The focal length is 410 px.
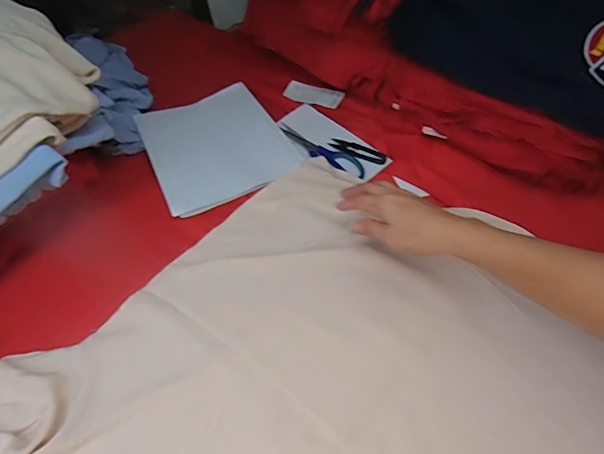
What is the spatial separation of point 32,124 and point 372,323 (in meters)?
0.428

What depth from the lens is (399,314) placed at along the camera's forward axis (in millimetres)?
477

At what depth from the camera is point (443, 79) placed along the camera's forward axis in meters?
0.626

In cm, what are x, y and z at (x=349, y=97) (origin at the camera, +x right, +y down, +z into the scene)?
(8.7, -23.5, 74.3)

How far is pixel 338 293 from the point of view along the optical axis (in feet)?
1.622

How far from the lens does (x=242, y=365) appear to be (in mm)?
447

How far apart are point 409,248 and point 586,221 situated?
303mm

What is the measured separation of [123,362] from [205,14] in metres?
0.964

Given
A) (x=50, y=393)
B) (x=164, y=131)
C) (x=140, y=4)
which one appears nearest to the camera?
(x=50, y=393)

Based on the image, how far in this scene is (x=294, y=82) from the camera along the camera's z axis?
0.771m

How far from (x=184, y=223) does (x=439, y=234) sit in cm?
34.8

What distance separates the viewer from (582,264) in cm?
35.8

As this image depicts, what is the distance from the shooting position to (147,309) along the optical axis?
1.647 ft

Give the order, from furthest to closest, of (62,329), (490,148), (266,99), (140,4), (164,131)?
(140,4) → (266,99) → (164,131) → (490,148) → (62,329)

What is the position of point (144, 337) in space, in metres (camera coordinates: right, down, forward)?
(-0.183, 0.128, 0.478)

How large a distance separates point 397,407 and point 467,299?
153 mm

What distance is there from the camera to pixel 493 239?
39.1 centimetres

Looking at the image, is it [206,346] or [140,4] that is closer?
[206,346]

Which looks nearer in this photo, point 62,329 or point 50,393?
point 50,393

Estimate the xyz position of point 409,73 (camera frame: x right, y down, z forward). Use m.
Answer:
(0.173, -0.248, 0.665)

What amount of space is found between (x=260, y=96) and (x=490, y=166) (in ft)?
1.409

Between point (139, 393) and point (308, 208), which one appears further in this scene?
point (308, 208)

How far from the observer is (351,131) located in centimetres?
68.3
